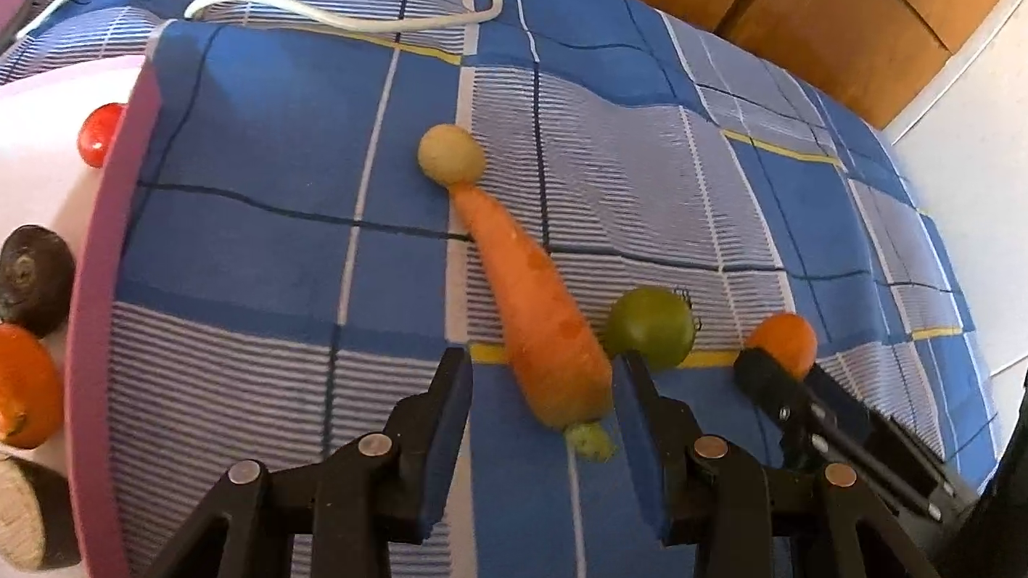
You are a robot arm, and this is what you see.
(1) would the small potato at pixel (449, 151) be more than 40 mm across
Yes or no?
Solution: No.
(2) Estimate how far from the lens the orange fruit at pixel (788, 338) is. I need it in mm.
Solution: 168 mm.
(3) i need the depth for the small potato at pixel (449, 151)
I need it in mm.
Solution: 168 mm.
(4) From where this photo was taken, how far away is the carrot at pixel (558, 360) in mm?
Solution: 130 mm.
